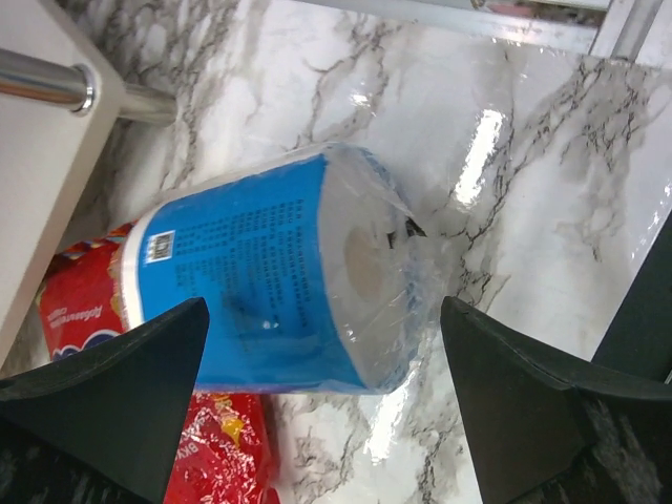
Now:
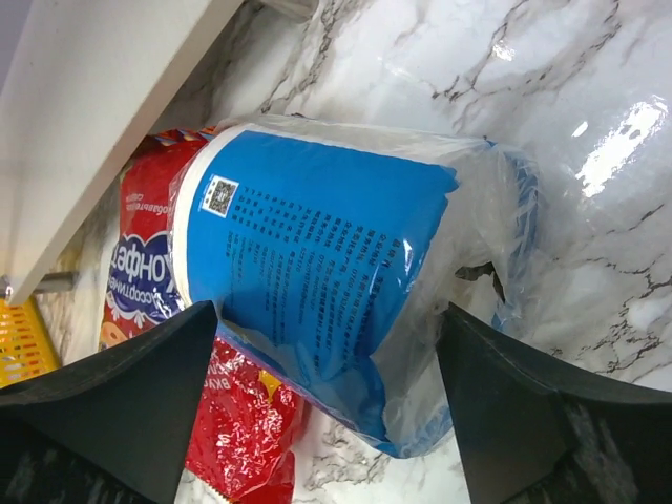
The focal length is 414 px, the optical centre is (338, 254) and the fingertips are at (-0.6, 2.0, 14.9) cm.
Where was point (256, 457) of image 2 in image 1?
[241, 501]
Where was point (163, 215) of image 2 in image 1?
[91, 319]
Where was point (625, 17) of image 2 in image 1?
[388, 71]
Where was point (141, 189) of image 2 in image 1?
[62, 303]
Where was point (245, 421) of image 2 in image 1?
[221, 474]
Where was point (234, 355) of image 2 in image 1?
[196, 414]
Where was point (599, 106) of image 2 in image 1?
[395, 132]
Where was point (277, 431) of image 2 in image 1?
[252, 470]
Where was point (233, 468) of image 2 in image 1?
out of view
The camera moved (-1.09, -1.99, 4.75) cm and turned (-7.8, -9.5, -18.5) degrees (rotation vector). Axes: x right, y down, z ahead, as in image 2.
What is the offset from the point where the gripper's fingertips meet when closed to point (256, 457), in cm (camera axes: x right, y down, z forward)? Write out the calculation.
Same point in image 1: (241, 501)
Lens distortion: small
Without the rotation = (241, 501) rotated by (7.8, 9.5, 18.5) degrees = (257, 396)
Disparity in y = 396 - 457 = -61 px
Pixels from centre = 396 - 254 = 142 px
Depth = (focal length * move down - pixels from centre * move ahead) / disparity = (414 * (-1.99) - 142 * 4.75) / (-61) = (-823.86 - 674.5) / (-61) = -1498.36 / (-61) = 24.6 cm
Right of the camera = (x - centre x) * depth / focal length = (256 - 338) * 24.6 / 414 = -4.9 cm
Down from the camera = (y - centre y) * depth / focal length = (457 - 254) * 24.6 / 414 = 12.1 cm
From the fingertips = (right, down, depth) - fingertips = (-4.9, 12.1, 24.6) - (-0.6, 2.0, 14.9) = (-4.3, 10.1, 9.7) cm
Would the fingertips close on that exact spot? no
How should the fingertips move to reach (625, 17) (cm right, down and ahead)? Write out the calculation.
Same point in image 1: (388, 71)
Lens distortion: small
Without the rotation = (388, 71) rotated by (7.8, 9.5, 18.5) degrees = (538, 30)
Disparity in x = 538 - 625 = -87 px
Pixels from centre = 538 - 338 = 200 px
Depth = (focal length * move right - pixels from centre * move ahead) / disparity = (414 * (-1.09) - 200 * 4.75) / (-87) = (-451.26 - 950) / (-87) = -1401.26 / (-87) = 16.1 cm
Right of the camera: about 11.3 cm
Down from the camera: about -9.4 cm
From the fingertips = (right, down, depth) - fingertips = (11.3, -9.4, 16.1) - (-0.6, 2.0, 14.9) = (11.9, -11.4, 1.2) cm
Would the fingertips close on that exact spot? no
